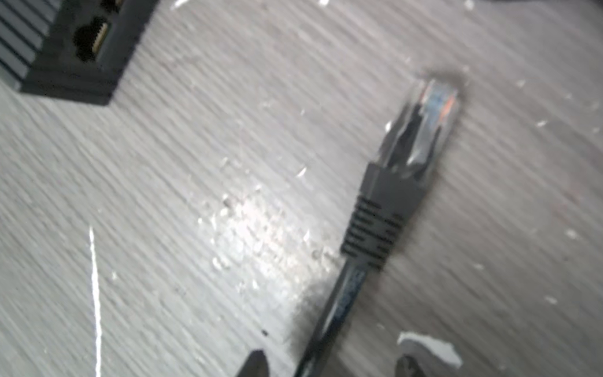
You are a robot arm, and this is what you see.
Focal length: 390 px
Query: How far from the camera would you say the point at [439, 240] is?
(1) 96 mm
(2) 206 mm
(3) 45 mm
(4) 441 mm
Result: 1
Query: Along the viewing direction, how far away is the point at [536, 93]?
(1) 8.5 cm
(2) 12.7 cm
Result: 1
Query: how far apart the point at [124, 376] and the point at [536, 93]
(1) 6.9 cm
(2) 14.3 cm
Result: 2
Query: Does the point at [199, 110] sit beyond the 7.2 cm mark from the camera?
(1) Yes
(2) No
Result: 1
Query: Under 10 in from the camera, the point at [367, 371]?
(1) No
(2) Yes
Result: 2
